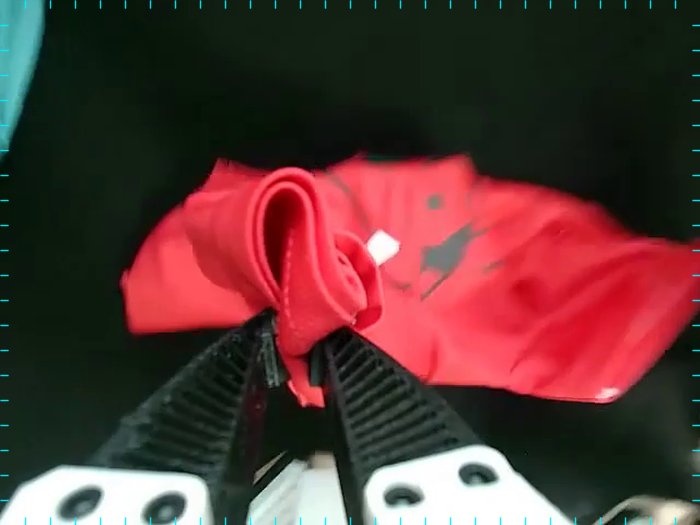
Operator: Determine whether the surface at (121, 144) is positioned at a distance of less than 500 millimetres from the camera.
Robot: Yes.
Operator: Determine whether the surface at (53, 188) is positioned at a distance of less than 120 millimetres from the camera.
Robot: No.
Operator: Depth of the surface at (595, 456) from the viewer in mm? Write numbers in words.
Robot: Two hundred sixty-five millimetres.
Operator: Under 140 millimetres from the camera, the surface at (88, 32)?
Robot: No.
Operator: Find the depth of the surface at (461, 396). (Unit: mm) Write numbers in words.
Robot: Two hundred sixty-three millimetres.
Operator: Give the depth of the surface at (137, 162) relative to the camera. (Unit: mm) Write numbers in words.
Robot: Two hundred fifty-five millimetres.
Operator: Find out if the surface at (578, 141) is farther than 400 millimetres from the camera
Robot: No.
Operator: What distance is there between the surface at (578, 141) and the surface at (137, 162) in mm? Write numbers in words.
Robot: Two hundred twenty-three millimetres.
